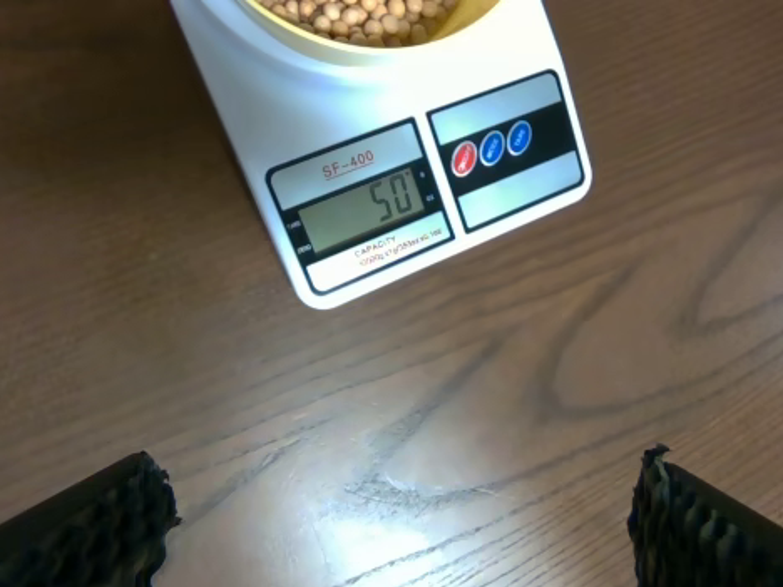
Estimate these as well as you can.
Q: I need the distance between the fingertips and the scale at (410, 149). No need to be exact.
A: approx. 167 mm
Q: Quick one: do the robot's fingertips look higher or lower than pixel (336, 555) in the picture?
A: higher
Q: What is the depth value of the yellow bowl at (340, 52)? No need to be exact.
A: approx. 178 mm
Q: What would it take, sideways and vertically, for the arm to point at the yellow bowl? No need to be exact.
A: 21 mm to the left and 67 mm up
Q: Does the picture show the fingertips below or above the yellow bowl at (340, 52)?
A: below
